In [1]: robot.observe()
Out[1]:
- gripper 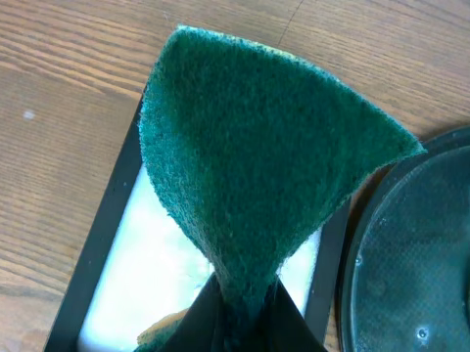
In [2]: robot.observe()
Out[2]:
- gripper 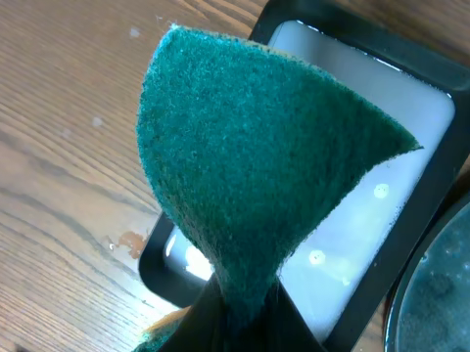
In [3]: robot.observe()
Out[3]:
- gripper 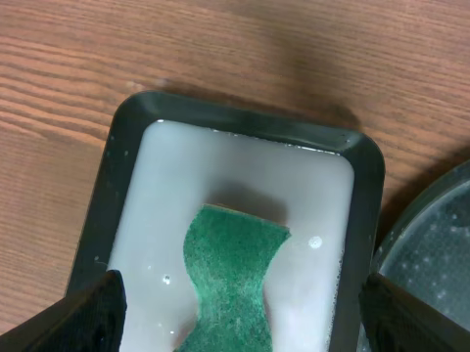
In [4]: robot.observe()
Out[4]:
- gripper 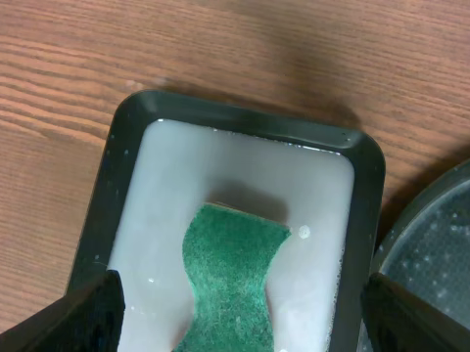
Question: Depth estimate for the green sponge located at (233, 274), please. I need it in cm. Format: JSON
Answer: {"result_cm": 20.7}

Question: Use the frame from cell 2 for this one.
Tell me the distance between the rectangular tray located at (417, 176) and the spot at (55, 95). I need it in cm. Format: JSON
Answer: {"result_cm": 34.3}

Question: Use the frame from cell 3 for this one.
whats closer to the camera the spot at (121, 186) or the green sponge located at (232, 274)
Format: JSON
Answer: {"result": "green sponge located at (232, 274)"}

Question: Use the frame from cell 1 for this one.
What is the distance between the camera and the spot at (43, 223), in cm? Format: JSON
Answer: {"result_cm": 27.5}

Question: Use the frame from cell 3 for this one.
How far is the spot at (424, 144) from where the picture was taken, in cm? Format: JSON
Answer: {"result_cm": 24.9}

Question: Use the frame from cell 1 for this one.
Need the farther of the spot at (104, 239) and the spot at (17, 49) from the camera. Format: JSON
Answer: {"result": "spot at (17, 49)"}

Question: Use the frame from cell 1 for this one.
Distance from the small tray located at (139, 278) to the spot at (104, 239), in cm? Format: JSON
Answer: {"result_cm": 4.4}

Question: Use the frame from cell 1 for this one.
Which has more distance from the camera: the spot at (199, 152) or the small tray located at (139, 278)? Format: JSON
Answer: {"result": "small tray located at (139, 278)"}

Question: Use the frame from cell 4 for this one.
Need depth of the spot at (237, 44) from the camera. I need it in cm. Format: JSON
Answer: {"result_cm": 26.7}

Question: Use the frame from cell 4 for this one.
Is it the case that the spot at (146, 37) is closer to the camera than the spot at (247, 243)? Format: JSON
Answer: {"result": false}

